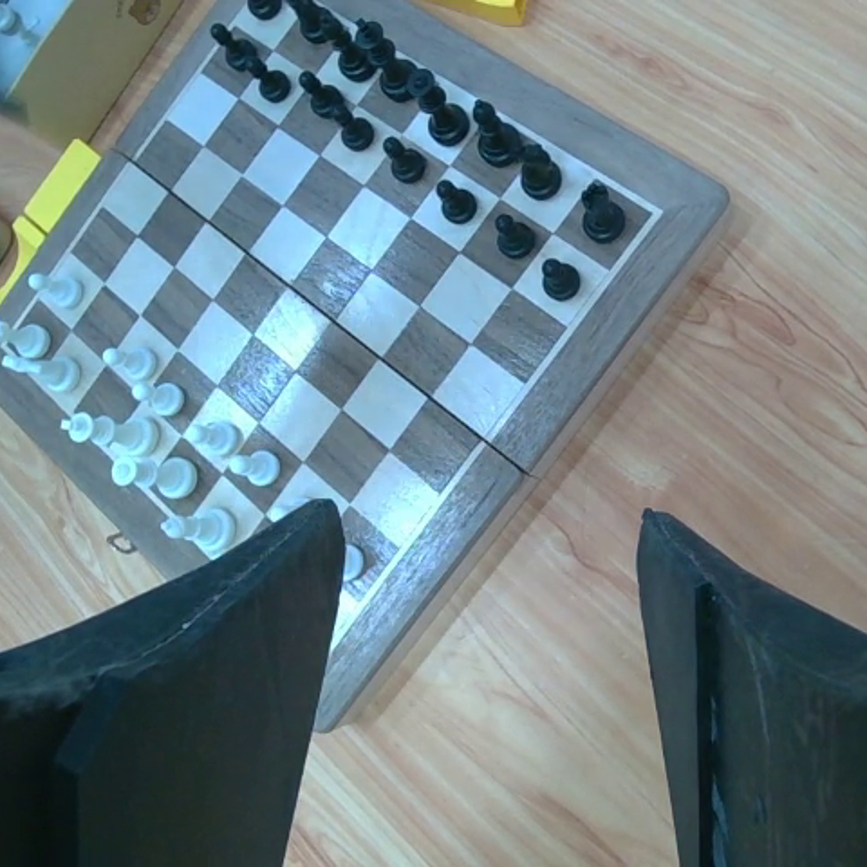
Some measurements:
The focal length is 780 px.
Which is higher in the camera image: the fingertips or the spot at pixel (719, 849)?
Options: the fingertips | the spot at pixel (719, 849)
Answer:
the fingertips
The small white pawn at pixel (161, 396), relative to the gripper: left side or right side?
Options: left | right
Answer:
left
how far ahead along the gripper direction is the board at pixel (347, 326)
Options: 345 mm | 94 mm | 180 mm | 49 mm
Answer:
180 mm
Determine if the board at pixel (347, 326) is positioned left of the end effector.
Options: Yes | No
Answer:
Yes
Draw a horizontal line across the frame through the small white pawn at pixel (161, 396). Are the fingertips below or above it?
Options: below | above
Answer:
below
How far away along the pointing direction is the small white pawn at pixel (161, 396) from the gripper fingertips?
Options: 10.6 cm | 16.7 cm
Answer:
16.7 cm
